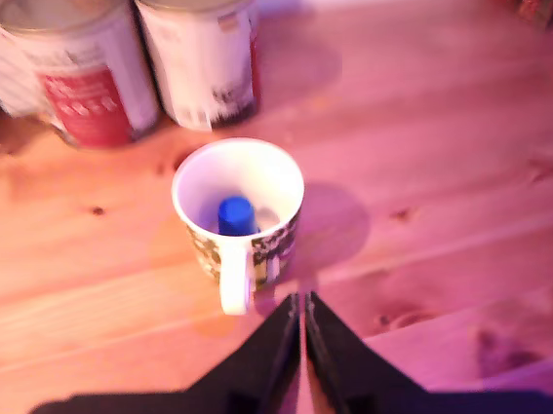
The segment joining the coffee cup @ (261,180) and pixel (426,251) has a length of 14.2 cm.
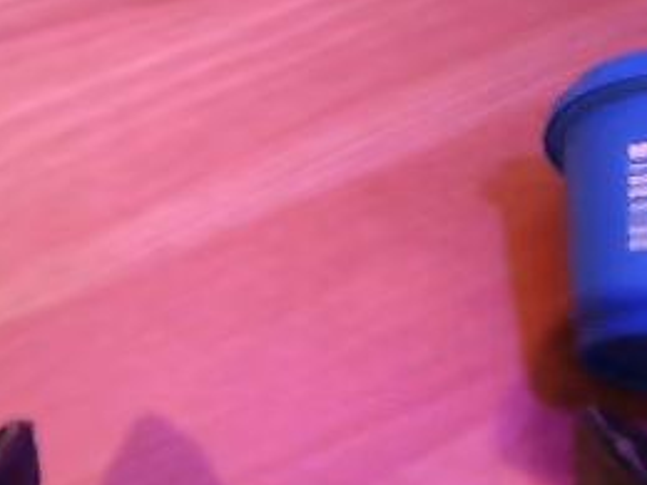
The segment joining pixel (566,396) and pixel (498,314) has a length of 1.6 cm.
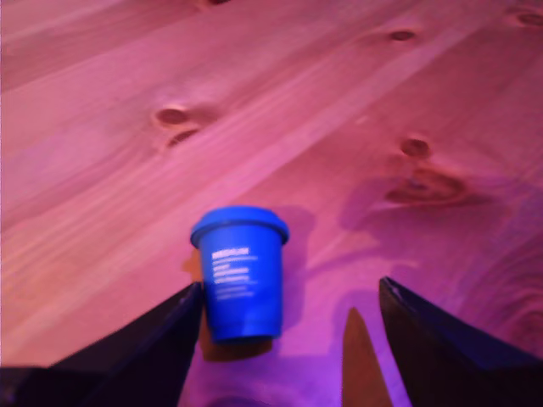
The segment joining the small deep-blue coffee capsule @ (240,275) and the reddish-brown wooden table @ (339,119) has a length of 11.9 cm.
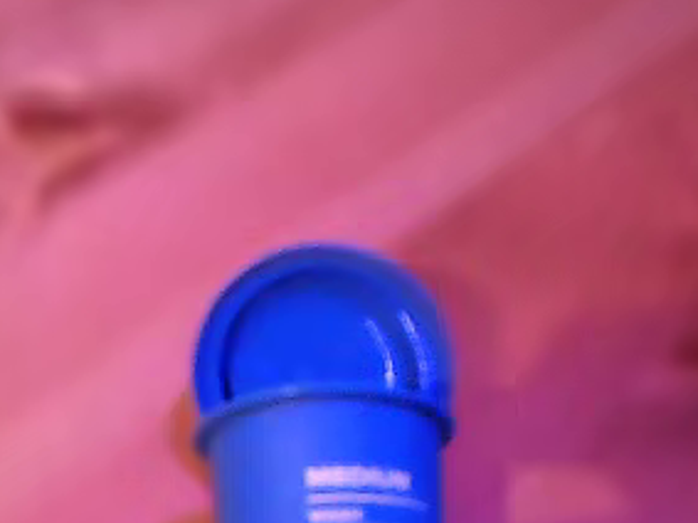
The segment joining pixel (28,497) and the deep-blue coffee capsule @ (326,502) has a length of 5.7 cm.
